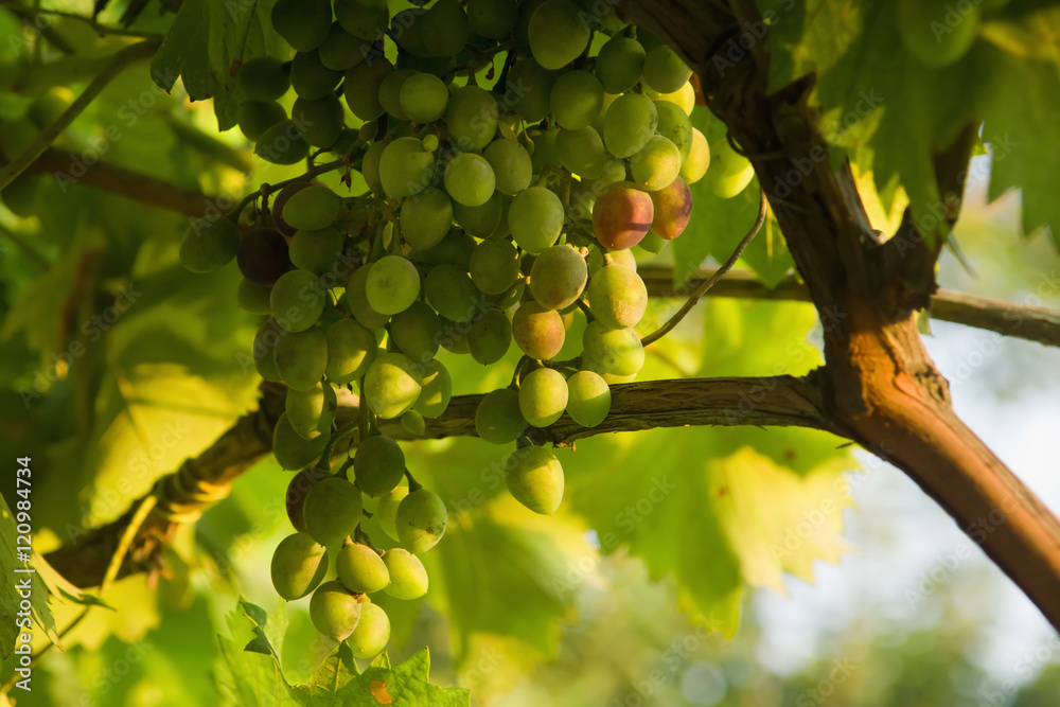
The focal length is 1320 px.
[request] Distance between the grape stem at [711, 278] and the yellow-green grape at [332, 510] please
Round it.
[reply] 14 centimetres
